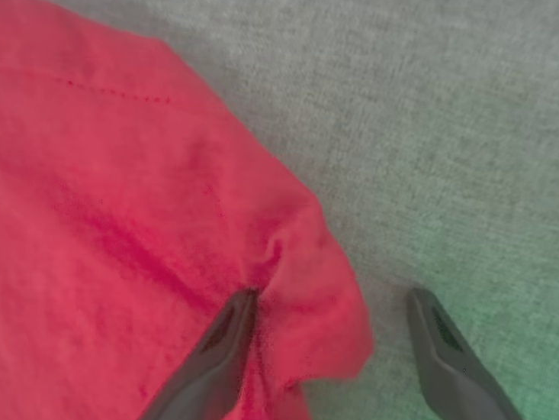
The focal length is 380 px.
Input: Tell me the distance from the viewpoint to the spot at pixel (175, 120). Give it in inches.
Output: 4.3 in
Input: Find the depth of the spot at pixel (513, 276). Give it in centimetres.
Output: 8.2 cm
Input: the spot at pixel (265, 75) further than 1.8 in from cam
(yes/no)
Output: yes
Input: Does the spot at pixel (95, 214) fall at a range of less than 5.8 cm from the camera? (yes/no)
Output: no
